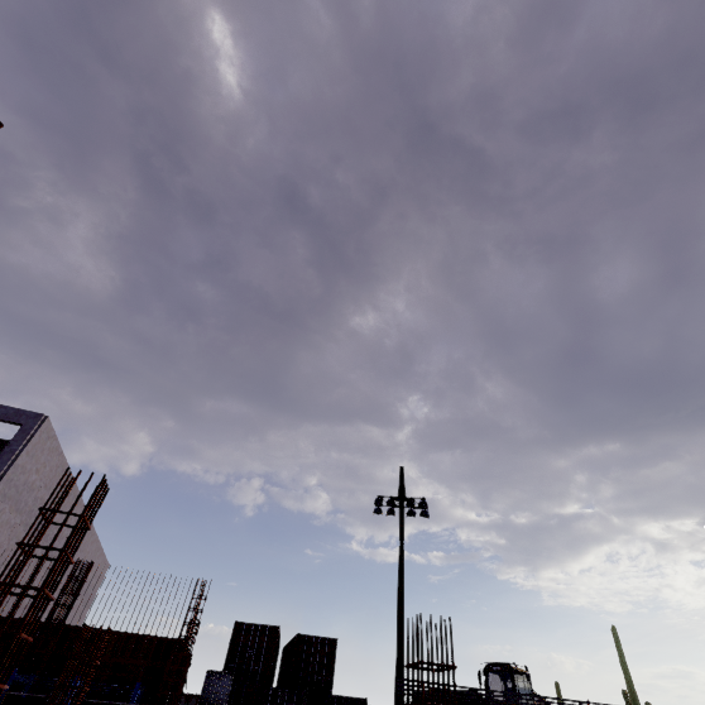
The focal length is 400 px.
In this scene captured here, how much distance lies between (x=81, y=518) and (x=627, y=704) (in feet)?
147

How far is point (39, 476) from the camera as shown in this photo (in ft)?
73.2

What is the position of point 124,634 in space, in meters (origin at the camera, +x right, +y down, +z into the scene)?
(-9.05, 11.29, 16.66)

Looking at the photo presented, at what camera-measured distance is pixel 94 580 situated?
123ft

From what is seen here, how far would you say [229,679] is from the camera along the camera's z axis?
18.8 meters

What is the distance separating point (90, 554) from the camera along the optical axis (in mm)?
34374

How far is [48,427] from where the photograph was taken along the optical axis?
21.7 meters

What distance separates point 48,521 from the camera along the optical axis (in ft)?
16.5

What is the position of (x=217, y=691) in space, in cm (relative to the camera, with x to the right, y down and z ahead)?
(-593, 1516, 1844)

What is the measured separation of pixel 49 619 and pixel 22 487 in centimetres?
756

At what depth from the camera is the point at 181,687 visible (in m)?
15.9

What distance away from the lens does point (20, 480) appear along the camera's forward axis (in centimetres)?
2059

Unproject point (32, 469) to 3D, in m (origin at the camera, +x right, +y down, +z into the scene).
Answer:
(-16.18, 5.94, 21.33)

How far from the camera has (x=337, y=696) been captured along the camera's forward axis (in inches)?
838
